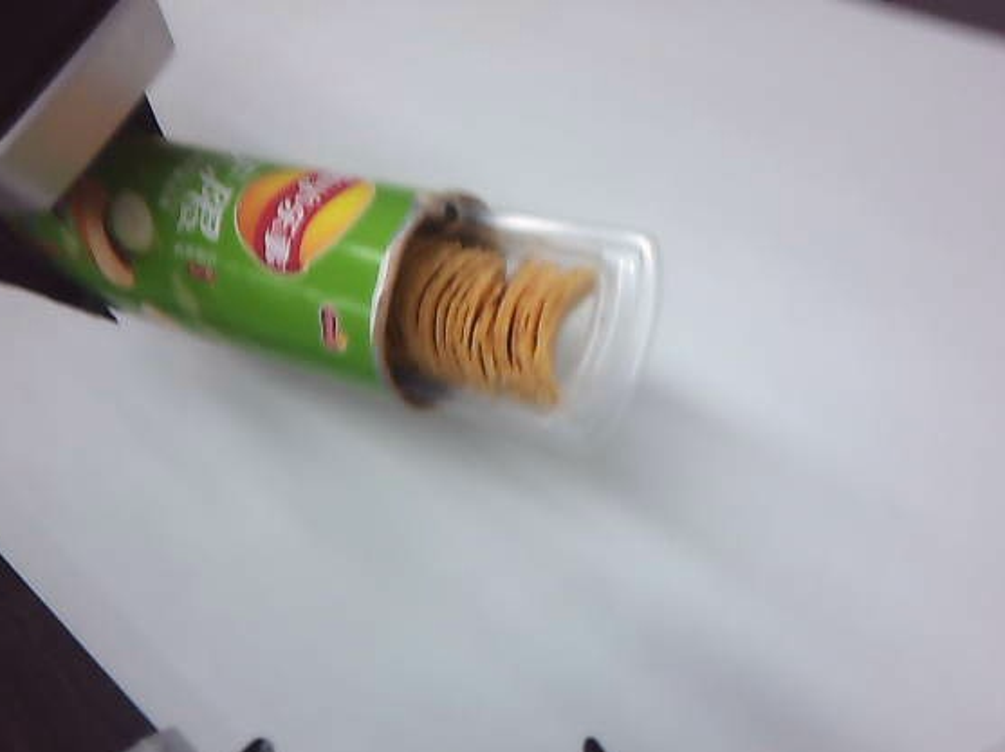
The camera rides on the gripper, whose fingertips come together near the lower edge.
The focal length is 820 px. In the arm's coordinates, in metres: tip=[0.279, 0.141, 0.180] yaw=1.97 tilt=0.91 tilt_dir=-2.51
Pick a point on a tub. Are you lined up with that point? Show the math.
Tub: pixel (257, 244)
Where the gripper would land if lowered straight down: (661, 725)
Offset right in the picture ≈ -0.091 m
Offset up in the picture ≈ 0.127 m
Picture right, in the arm's axes = (cos(yaw), sin(yaw)) = (cos(1.97), sin(1.97)) = (-0.389, 0.921)
Picture up, in the arm's axes = (-sin(yaw), cos(yaw)) = (-0.921, -0.389)
Move = offset right × picture right + offset up × picture up = -0.091 × (-0.389, 0.921) + 0.127 × (-0.921, -0.389) = (-0.082, -0.133) m
New position = tip + move = (0.279, 0.141) + (-0.082, -0.133) = (0.197, 0.008) m
Distance to move = √((-0.082)² + (-0.133)²) = 0.156 m
Lined up (within 0.02 m)? 0.156 ≥ 0.02, so no
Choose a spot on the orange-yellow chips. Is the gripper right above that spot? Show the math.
Orange-yellow chips: pixel (480, 325)
Where the gripper would land if lowered straight down: (661, 725)
Offset right in the picture ≈ -0.027 m
Offset up in the picture ≈ 0.100 m
Picture right, in the arm's axes = (cos(yaw), sin(yaw)) = (cos(1.97), sin(1.97)) = (-0.389, 0.921)
Picture up, in the arm's axes = (-sin(yaw), cos(yaw)) = (-0.921, -0.389)
Move = offset right × picture right + offset up × picture up = -0.027 × (-0.389, 0.921) + 0.100 × (-0.921, -0.389) = (-0.082, -0.064) m
New position = tip + move = (0.279, 0.141) + (-0.082, -0.064) = (0.197, 0.077) m
Distance to move = √((-0.082)² + (-0.064)²) = 0.104 m
Lined up (within 0.02 m)? 0.104 ≥ 0.02, so no
